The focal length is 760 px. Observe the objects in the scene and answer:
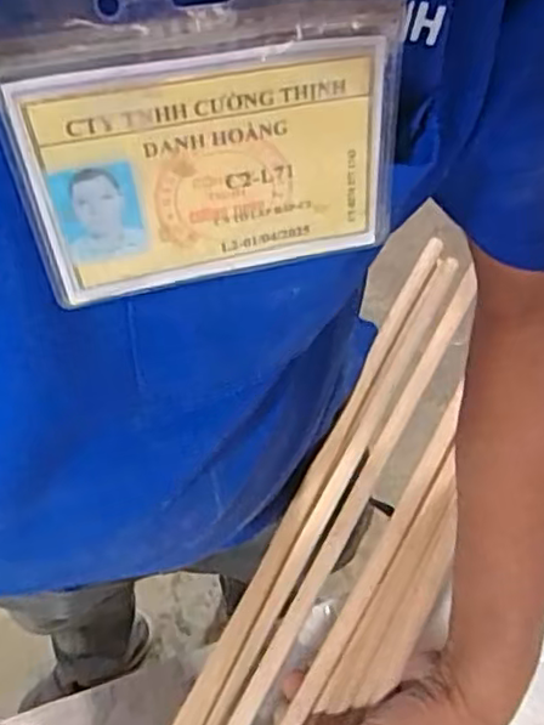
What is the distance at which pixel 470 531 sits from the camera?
1.310 ft

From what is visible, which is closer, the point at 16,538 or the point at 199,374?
the point at 199,374

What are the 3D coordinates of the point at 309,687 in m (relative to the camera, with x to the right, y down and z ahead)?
(0.024, 0.201, 0.456)

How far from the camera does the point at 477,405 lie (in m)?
0.393

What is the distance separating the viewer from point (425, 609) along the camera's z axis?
468 mm

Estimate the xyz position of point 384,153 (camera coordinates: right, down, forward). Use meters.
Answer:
(0.033, -0.058, 0.219)

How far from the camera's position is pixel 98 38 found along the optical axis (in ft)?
0.590

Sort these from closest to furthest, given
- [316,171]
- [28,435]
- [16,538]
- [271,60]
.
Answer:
[271,60], [316,171], [28,435], [16,538]

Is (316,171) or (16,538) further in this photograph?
(16,538)

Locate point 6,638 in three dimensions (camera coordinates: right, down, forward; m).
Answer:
(-0.393, 0.424, 1.209)

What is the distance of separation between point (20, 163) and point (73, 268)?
32 millimetres

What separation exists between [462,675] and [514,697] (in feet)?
0.104

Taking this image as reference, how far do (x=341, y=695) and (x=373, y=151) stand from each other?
14.07 inches

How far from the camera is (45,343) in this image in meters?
0.256

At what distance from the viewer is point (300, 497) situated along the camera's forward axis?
511 mm

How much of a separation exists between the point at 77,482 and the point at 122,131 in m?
0.160

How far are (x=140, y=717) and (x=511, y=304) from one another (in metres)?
0.383

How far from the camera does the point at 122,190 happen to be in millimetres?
204

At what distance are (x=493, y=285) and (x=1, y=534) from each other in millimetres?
251

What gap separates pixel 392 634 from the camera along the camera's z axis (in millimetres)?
465

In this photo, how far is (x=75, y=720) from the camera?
551 mm

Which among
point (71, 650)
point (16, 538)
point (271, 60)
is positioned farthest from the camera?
point (71, 650)

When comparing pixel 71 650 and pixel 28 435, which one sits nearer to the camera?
pixel 28 435
